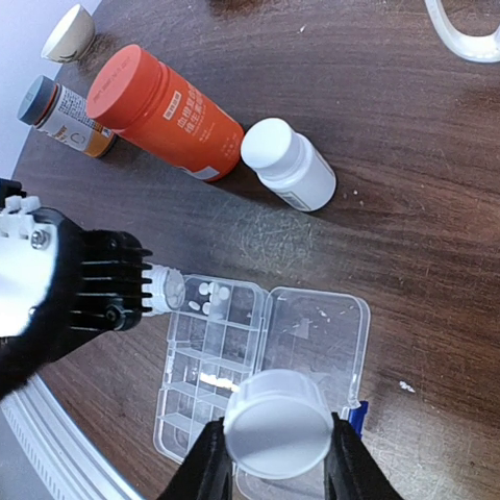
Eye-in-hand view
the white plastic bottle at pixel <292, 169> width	3.1 cm.
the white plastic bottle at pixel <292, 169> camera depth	17.2 cm.
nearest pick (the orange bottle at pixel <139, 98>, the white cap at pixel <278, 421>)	The white cap.
